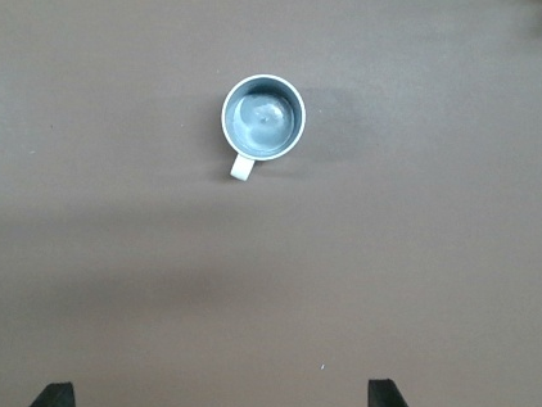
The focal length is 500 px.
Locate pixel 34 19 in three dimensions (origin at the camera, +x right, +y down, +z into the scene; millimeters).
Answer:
(-273, -211, 561)

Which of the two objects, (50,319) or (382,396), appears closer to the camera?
(382,396)

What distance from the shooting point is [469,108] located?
57.5cm

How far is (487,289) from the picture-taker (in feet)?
1.980

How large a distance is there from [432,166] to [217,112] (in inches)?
10.13

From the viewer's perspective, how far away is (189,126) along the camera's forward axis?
0.580m

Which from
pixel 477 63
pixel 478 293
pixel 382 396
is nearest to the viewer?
pixel 382 396

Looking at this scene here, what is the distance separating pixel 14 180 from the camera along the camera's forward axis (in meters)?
0.586

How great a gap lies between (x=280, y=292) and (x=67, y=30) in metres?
0.395

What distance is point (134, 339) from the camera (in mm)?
612

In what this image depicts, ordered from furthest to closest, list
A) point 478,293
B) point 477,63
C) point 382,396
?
point 478,293 > point 477,63 > point 382,396

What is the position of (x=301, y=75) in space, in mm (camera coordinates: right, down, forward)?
(34, -147, 572)

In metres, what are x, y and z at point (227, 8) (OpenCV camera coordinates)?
(-0.049, -0.221, 0.561)

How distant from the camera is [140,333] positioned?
0.611 m

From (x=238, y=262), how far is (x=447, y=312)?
261 millimetres

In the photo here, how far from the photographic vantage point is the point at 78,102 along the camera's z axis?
57.5cm

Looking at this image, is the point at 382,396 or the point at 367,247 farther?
the point at 367,247

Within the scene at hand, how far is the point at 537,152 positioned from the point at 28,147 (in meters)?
0.596

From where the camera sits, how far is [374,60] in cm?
56.9

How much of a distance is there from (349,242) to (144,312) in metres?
0.266

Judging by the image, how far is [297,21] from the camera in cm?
56.3

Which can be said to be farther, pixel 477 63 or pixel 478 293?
pixel 478 293

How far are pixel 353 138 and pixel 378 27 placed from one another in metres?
0.126
